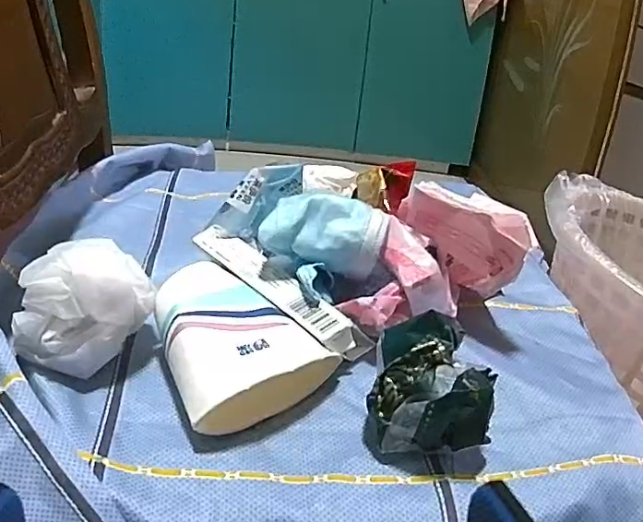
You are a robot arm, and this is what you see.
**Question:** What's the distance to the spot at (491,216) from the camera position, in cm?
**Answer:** Around 33.0cm

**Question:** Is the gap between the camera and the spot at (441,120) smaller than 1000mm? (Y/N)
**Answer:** N

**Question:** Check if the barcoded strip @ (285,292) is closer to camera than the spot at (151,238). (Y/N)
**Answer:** Y

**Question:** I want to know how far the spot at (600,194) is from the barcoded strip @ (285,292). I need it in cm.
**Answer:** Around 38.7cm

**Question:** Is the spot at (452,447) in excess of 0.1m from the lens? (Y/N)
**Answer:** Y

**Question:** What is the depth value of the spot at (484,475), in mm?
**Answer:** Around 264mm

